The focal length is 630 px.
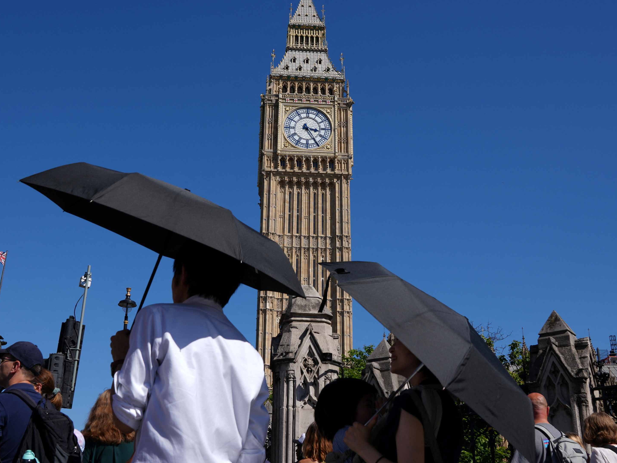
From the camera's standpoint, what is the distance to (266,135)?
56604 millimetres

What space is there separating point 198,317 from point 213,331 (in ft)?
0.26

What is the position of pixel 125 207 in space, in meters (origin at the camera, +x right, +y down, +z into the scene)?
(-0.80, -0.11, 2.77)

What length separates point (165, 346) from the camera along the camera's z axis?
2328 millimetres

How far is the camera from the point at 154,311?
238cm

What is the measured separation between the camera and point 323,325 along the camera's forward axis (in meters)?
6.84

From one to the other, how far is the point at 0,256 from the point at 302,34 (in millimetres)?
35277

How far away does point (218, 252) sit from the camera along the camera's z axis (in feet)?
8.87

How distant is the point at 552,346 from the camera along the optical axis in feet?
18.7

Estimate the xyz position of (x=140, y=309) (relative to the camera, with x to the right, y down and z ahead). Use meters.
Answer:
(-0.66, 0.31, 2.48)

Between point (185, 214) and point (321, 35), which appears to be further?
point (321, 35)

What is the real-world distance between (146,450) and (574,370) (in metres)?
4.48

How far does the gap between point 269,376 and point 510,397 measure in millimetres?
43837

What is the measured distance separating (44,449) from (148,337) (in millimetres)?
1772

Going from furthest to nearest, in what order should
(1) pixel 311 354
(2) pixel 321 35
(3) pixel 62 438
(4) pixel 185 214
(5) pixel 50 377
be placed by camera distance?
1. (2) pixel 321 35
2. (1) pixel 311 354
3. (5) pixel 50 377
4. (3) pixel 62 438
5. (4) pixel 185 214

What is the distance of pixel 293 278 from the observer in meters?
3.27

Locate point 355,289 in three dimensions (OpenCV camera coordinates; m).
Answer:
(0.21, 0.26, 2.87)

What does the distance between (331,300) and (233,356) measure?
50668mm

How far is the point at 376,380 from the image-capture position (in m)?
6.73

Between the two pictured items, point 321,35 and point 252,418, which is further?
point 321,35

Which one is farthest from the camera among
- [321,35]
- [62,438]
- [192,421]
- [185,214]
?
[321,35]

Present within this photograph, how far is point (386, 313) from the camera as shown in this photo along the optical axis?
273cm

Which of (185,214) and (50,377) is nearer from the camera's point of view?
(185,214)
